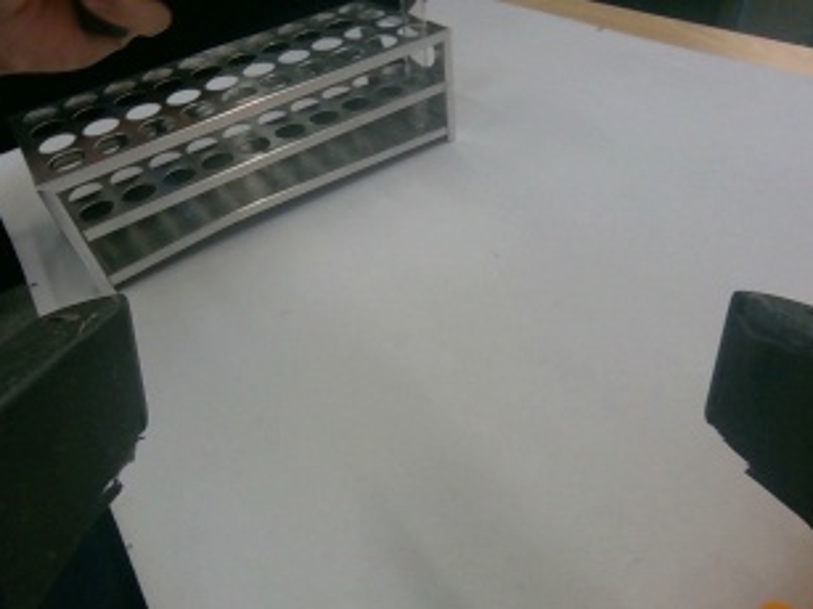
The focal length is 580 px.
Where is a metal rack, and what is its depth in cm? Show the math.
Pixel: (316, 88)
Opposite edges: (48, 208), (449, 48)
Apparent span = √((449 − 48)² + (208 − 48)²) = 432 px
Physical span ≈ 24.2 cm
Distance from the camera = focal length × physical span / apparent span = 580 × 24.2 / 432 = 32.5 cm
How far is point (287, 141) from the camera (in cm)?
32.9
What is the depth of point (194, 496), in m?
0.220
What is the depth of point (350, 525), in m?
0.204
